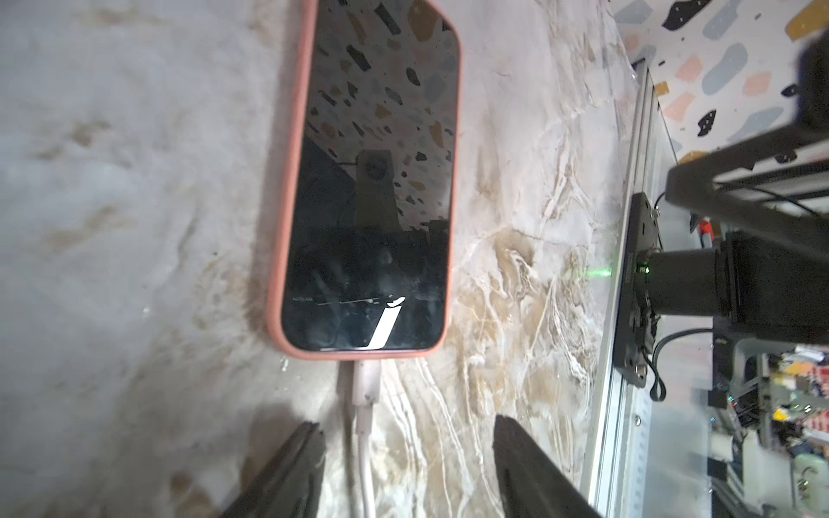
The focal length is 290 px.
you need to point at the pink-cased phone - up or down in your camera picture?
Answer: up
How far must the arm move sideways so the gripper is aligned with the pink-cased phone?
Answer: 1.7 inches left
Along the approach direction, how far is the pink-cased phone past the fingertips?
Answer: about 0.5 inches
